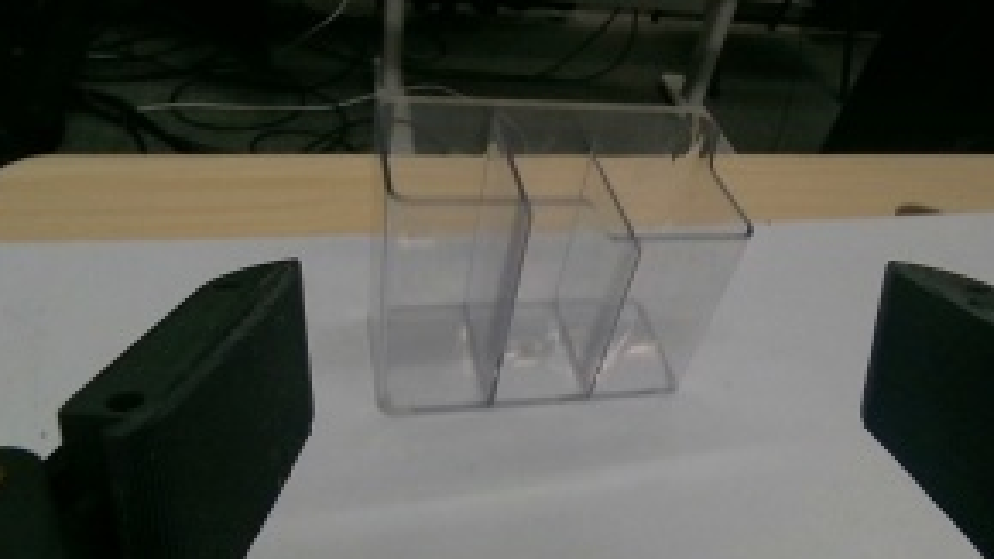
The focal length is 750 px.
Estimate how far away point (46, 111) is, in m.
1.206
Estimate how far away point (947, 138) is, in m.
1.258
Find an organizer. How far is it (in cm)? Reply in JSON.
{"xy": [563, 231], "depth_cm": 23.9}
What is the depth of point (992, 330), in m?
0.085
